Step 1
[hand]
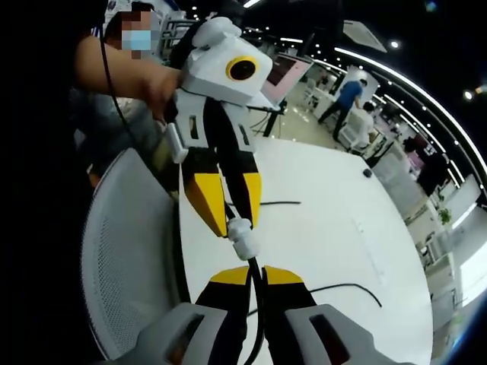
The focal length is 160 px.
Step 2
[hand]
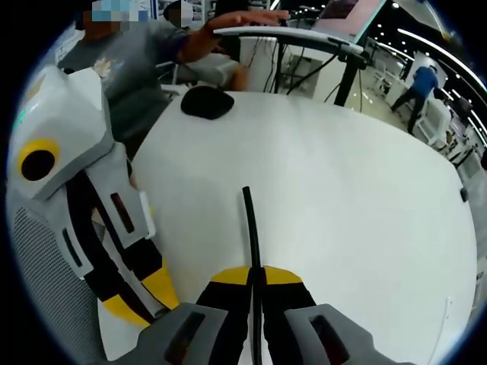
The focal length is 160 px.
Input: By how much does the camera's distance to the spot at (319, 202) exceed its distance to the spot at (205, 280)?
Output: About 4.6 centimetres.
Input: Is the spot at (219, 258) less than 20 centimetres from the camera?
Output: Yes.
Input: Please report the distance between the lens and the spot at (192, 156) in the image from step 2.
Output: About 20.0 centimetres.
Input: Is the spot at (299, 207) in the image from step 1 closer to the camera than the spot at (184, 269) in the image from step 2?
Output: No.
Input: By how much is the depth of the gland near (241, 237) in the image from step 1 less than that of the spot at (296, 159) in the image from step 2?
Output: 8.6 centimetres.
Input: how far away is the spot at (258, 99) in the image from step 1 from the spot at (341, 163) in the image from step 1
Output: About 57.0 centimetres.
